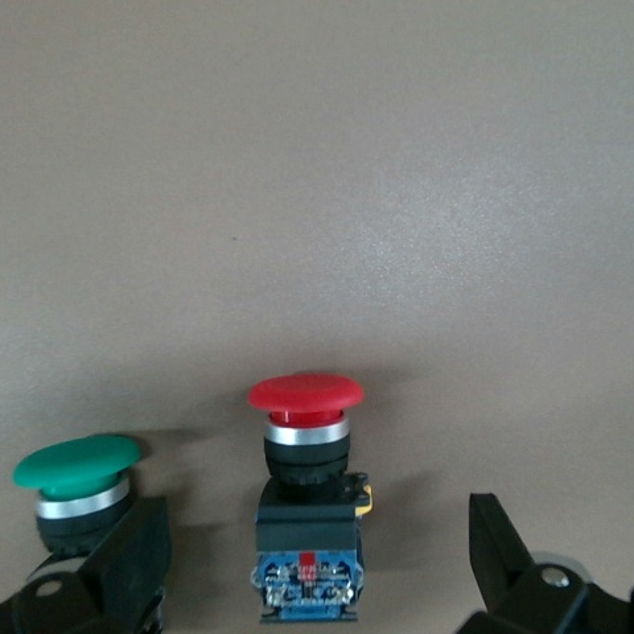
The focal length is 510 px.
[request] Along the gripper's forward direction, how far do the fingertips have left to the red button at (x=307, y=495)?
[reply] 0.4 inches
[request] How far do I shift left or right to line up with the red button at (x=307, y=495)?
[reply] left by 0.2 inches
